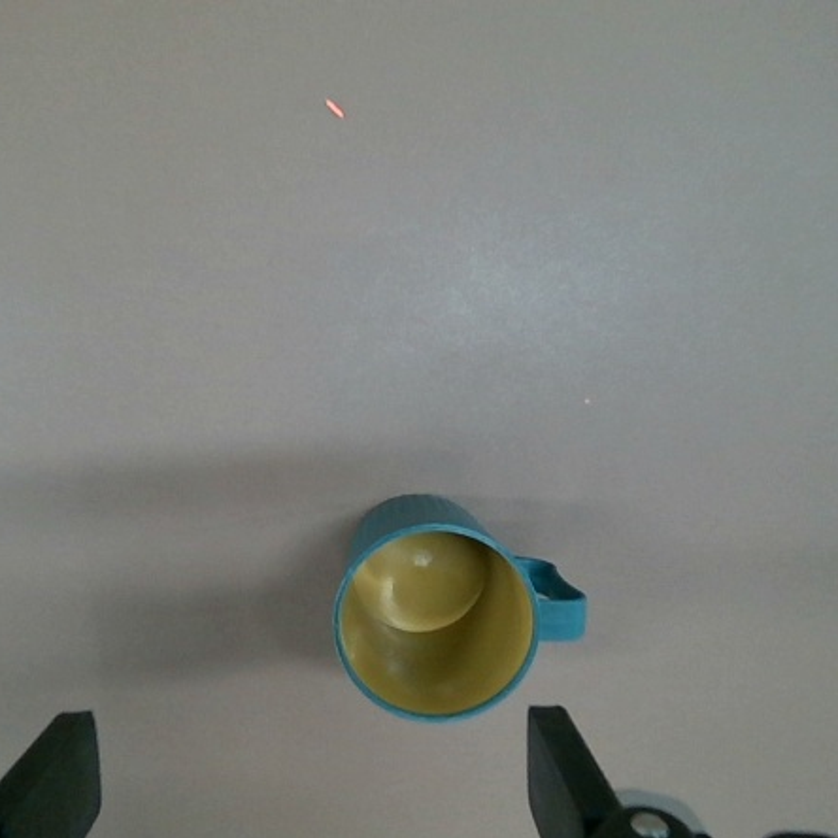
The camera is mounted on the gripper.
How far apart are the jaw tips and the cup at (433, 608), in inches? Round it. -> 9 inches
